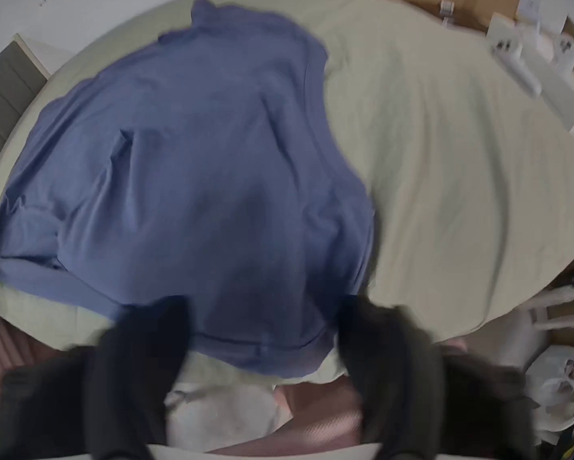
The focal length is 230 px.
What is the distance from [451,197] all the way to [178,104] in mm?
315

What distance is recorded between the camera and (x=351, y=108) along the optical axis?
0.177 m

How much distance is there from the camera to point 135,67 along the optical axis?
0.285 meters

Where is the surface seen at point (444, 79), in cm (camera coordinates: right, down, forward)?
(18.8, -16.1, 18.5)

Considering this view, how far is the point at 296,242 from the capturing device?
175 mm

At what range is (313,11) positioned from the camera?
268mm

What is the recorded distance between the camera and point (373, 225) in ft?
0.459

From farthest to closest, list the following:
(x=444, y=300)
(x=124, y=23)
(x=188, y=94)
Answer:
1. (x=124, y=23)
2. (x=188, y=94)
3. (x=444, y=300)

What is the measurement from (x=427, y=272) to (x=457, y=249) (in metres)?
0.029

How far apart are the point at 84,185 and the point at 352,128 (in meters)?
0.348

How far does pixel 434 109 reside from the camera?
17.0 centimetres

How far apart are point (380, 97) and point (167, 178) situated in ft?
0.747

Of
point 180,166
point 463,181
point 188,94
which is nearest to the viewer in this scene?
point 463,181

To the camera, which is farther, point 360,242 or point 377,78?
point 377,78

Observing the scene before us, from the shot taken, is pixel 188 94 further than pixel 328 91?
Yes

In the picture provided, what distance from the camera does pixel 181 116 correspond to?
23.7 cm

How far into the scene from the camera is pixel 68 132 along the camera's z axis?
273 mm

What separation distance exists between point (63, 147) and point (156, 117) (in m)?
0.236

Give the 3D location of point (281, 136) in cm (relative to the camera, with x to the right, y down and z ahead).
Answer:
(-0.4, -8.9, 20.5)

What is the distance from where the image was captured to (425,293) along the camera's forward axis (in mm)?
125

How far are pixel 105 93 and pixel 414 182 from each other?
500mm

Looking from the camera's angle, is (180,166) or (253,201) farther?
(180,166)

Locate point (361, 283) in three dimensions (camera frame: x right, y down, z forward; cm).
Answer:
(4.5, 3.2, 13.3)
